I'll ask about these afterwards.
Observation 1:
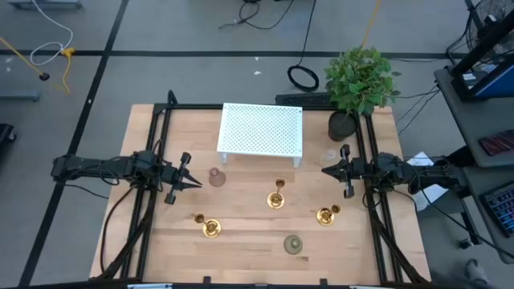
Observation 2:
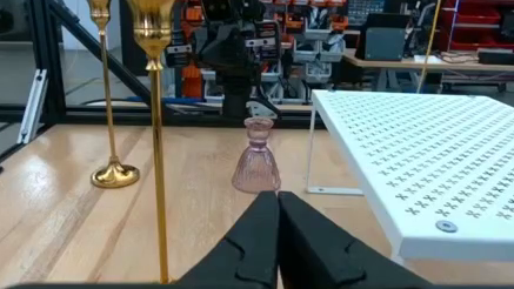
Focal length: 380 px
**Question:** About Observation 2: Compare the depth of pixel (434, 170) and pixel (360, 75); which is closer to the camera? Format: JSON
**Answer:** {"result": "pixel (434, 170)"}

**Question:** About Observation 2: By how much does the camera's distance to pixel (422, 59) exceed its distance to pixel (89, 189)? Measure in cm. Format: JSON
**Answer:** {"result_cm": 182.2}

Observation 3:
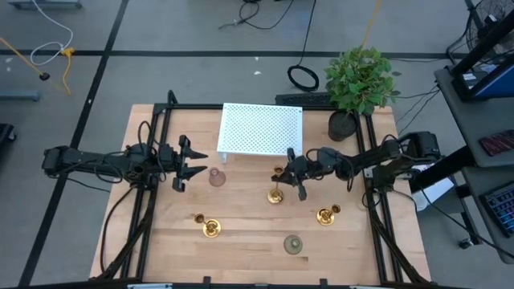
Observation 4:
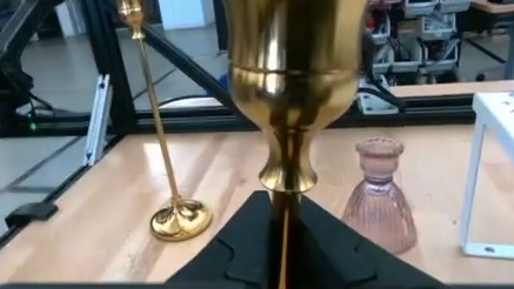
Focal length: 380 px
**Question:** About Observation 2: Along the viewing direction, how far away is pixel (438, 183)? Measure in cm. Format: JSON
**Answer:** {"result_cm": 24.0}

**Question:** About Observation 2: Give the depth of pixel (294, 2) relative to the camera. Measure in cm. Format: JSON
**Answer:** {"result_cm": 219.9}

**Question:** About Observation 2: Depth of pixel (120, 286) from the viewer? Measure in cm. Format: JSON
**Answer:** {"result_cm": 3.5}

